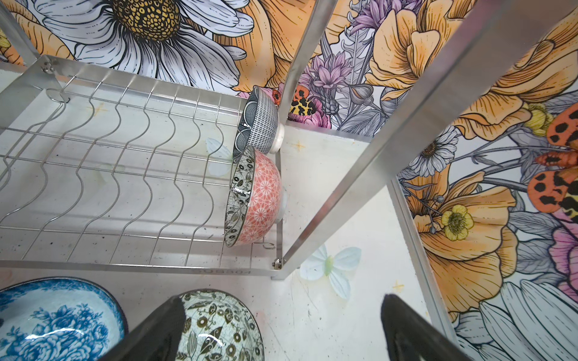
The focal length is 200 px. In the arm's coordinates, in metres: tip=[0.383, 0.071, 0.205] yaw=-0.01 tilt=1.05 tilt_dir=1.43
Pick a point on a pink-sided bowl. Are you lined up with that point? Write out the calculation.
Pink-sided bowl: pixel (257, 200)
Where the gripper would land if lowered straight down: (252, 318)
Offset right in the picture ≈ -0.008 m (measured parallel to the ground, though from here the point appears right of the landing spot)
Offset up in the picture ≈ 0.092 m
Picture right, in the arm's axes = (cos(yaw), sin(yaw)) = (cos(-0.01), sin(-0.01)) = (1.000, -0.010)
Picture up, in the arm's axes = (-sin(yaw), cos(yaw)) = (0.010, 1.000)
Move = offset right * picture right + offset up * picture up = -0.008 * (1.000, -0.010) + 0.092 * (0.010, 1.000) = (-0.007, 0.092) m
Goal = tip + move = (0.383, 0.071) + (-0.007, 0.092) = (0.376, 0.163) m
Length of the move = sqrt((-0.007)^2 + 0.092^2) = 0.092 m
Lined up (within 0.02 m)? 0.092 >= 0.02, so no
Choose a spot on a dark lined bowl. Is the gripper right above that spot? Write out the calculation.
Dark lined bowl: pixel (258, 124)
Where the gripper would land if lowered straight down: (252, 318)
Offset right in the picture ≈ -0.012 m (measured parallel to the ground, though from here the point appears right of the landing spot)
Offset up in the picture ≈ 0.205 m
Picture right, in the arm's axes = (cos(yaw), sin(yaw)) = (cos(-0.01), sin(-0.01)) = (1.000, -0.010)
Picture up, in the arm's axes = (-sin(yaw), cos(yaw)) = (0.010, 1.000)
Move = offset right * picture right + offset up * picture up = -0.012 * (1.000, -0.010) + 0.205 * (0.010, 1.000) = (-0.010, 0.205) m
Goal = tip + move = (0.383, 0.071) + (-0.010, 0.205) = (0.373, 0.276) m
Length of the move = sqrt((-0.010)^2 + 0.205^2) = 0.205 m
Lined up (within 0.02 m)? 0.205 >= 0.02, so no
